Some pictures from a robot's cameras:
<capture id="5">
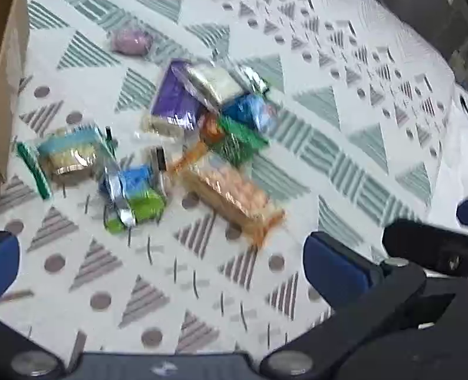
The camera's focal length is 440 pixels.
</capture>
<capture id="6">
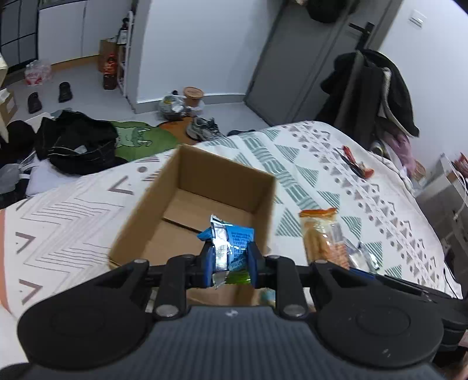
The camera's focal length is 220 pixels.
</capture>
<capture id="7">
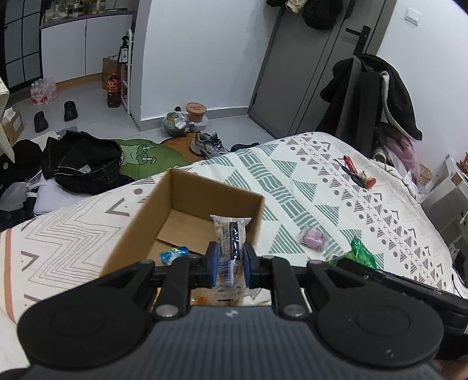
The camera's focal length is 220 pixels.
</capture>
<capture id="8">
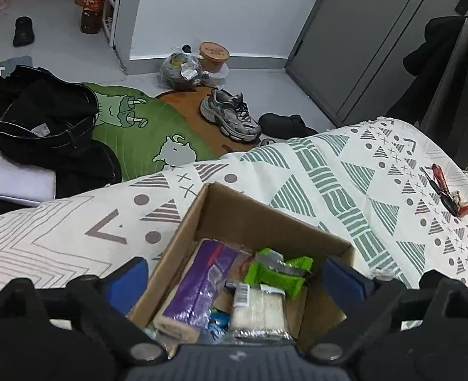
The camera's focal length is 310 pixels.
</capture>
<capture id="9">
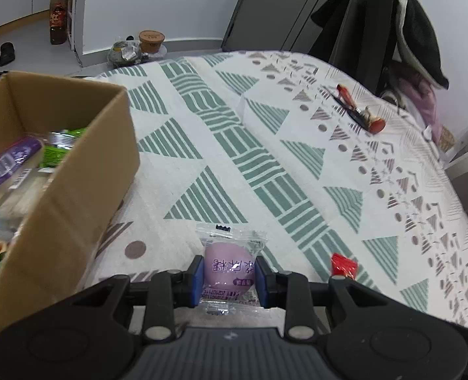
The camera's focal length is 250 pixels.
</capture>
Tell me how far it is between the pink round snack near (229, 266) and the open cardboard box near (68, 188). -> 3.9 inches.
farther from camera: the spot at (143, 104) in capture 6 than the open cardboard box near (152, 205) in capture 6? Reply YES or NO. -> YES.
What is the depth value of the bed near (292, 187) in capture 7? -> 20.2 inches.
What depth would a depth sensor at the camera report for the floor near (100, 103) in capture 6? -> 48.4 inches.
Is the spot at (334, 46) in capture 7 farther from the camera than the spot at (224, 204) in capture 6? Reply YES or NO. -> YES.
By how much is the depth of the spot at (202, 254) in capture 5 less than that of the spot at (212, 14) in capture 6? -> 24.4 inches.
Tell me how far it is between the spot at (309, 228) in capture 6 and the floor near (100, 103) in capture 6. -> 62.5 inches.
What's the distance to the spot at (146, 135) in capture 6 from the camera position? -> 45.1 inches.
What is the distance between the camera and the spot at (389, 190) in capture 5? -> 20.6 inches.
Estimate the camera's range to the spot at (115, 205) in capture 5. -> 13.8 inches.
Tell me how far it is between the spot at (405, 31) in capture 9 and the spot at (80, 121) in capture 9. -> 32.6 inches.
